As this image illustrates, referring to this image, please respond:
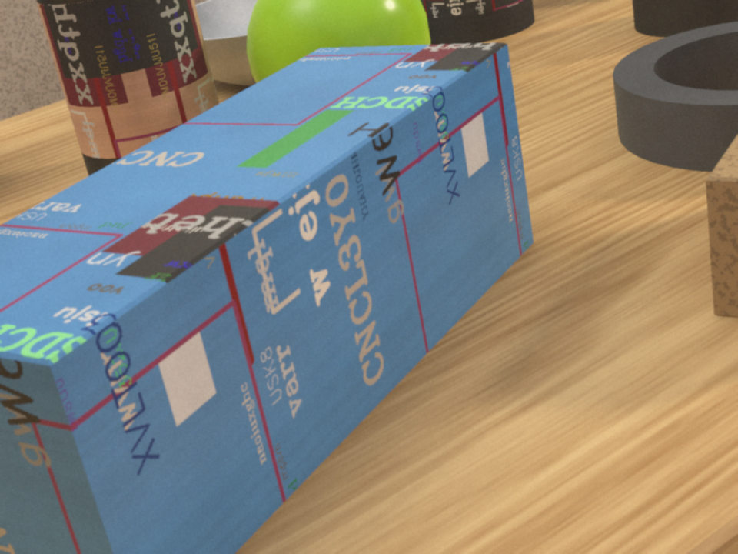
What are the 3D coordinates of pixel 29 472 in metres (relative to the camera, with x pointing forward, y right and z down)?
(0.224, -0.065, 0.037)

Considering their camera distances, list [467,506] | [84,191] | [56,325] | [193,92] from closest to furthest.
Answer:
[56,325] → [467,506] → [84,191] → [193,92]

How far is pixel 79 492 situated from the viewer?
218 mm

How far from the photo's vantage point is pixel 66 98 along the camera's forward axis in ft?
1.618

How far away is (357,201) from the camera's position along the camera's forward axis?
28.3cm

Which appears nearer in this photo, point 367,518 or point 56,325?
point 56,325

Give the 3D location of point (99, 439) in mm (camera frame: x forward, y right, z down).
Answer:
(216, -50, 30)

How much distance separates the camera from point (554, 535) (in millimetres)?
241

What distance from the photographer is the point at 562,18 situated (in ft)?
2.051

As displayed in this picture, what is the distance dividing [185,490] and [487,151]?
0.147 meters

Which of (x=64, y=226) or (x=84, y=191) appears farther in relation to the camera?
(x=84, y=191)

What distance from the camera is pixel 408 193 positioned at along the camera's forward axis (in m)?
0.303

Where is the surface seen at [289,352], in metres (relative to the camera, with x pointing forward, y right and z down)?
(0.264, -0.018, 0.017)

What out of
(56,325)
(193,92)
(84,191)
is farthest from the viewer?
(193,92)

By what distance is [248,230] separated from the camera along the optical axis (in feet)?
0.815

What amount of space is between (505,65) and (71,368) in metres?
0.182

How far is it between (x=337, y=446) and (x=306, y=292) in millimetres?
41

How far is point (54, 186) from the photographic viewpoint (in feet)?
1.700

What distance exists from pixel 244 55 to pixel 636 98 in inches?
9.01

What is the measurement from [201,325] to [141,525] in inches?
1.62

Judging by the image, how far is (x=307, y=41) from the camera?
46.9 centimetres

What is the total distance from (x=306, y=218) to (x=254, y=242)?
0.063 ft
